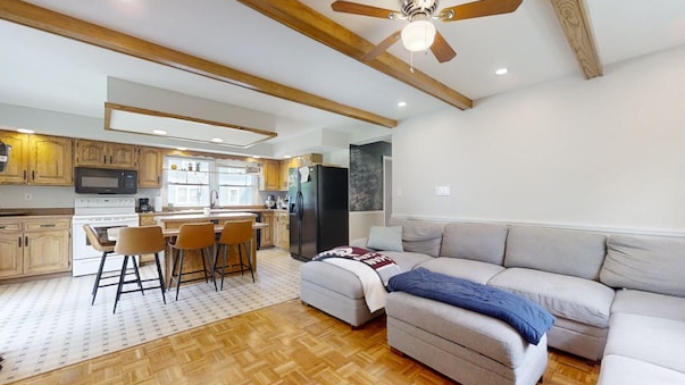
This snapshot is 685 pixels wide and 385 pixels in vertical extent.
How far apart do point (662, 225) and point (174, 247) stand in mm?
4921

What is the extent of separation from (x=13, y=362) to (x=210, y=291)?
165 centimetres

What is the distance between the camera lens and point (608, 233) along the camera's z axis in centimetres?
249

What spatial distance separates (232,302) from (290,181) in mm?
2805

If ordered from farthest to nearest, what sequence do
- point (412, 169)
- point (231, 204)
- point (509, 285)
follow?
point (231, 204) → point (412, 169) → point (509, 285)

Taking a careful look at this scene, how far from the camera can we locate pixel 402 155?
14.1 ft

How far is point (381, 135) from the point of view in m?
4.61

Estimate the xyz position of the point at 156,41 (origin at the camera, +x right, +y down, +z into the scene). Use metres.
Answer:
(-1.42, -1.16, 2.16)

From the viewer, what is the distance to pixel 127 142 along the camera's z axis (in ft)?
15.7

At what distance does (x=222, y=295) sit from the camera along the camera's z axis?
11.2ft

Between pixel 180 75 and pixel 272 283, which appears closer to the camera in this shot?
pixel 180 75

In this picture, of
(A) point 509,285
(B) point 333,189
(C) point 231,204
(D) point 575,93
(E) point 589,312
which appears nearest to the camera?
(E) point 589,312

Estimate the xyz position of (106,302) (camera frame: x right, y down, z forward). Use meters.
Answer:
(-2.71, 1.27, 3.23)

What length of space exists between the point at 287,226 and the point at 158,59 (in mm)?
4158

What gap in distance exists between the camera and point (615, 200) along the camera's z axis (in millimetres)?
2463

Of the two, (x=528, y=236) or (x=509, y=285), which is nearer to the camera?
(x=509, y=285)

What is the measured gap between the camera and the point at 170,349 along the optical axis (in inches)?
89.4

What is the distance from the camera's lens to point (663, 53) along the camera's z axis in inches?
88.1

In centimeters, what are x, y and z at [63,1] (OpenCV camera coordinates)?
(-168, -115, 172)

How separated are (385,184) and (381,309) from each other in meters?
3.60

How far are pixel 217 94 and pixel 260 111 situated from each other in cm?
70

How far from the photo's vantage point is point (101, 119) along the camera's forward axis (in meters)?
4.44

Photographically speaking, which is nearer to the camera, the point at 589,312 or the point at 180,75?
the point at 589,312
